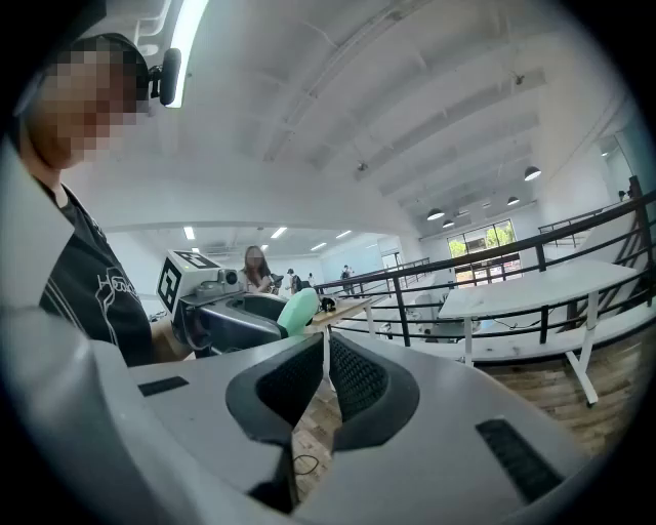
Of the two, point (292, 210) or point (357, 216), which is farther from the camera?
point (357, 216)

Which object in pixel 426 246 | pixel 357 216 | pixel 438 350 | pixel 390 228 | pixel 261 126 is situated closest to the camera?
pixel 438 350

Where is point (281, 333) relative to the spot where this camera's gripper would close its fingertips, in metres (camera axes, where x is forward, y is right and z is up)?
(0.018, -0.033, -0.010)

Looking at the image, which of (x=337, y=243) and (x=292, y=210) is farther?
(x=337, y=243)

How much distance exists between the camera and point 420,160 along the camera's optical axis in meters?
3.829

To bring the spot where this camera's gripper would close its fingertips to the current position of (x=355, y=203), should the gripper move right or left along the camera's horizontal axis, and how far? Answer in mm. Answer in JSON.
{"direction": "right", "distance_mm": 858}

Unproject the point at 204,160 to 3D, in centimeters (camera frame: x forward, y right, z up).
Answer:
(211.5, -227.4, 185.6)

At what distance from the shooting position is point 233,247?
684.9cm

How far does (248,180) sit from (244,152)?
1.976 feet

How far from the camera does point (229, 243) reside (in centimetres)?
644.9

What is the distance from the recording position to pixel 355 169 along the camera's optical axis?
4058 mm

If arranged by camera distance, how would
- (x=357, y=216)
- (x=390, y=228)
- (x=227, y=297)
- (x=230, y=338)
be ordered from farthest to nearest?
(x=390, y=228), (x=357, y=216), (x=227, y=297), (x=230, y=338)

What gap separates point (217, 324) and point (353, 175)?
5.115m

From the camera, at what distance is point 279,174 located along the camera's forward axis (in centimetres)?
304.0

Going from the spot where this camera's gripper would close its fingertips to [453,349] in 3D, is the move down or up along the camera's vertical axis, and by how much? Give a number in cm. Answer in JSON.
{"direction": "down", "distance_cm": 93.6}

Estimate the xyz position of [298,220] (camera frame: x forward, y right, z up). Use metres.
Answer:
(3.433, -0.654, 0.906)

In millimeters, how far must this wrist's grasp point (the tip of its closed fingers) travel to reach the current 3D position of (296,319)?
44

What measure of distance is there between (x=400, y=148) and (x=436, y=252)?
552.9 cm

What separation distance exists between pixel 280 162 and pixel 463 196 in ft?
24.604

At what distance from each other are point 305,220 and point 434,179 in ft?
16.626

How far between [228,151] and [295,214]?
194.0 centimetres

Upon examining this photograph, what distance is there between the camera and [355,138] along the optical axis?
2.896 meters

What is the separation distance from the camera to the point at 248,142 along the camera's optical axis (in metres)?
2.272

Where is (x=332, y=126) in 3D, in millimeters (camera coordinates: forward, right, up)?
(2437, 98, 2586)

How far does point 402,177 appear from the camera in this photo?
475.2cm

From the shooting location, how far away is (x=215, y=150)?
86.27 inches

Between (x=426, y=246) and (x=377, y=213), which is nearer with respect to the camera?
(x=377, y=213)
